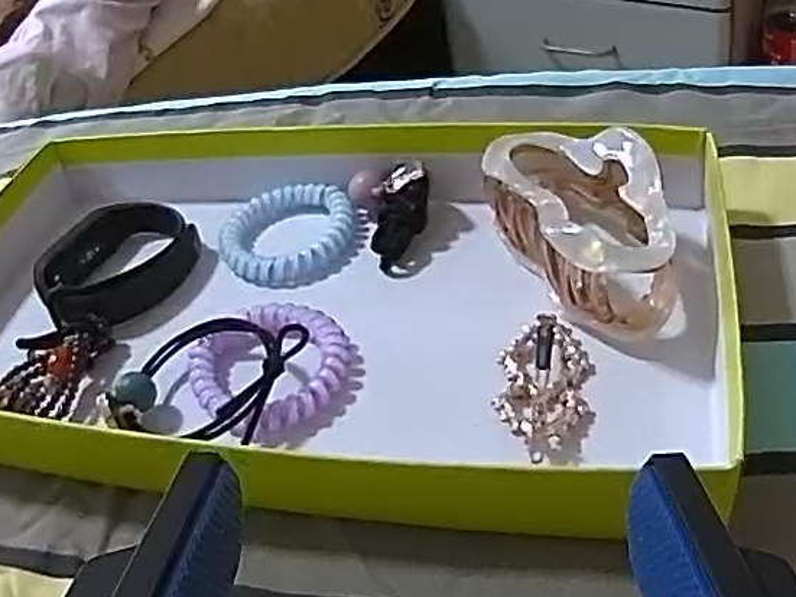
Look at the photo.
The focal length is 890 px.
[request] Would the horizontal pixel coordinate of the centre be smaller than that of the gold rhinestone clip?
[reply] Yes
[request] Which side of the image has the gold rhinestone clip in it, left or right?
[reply] Right
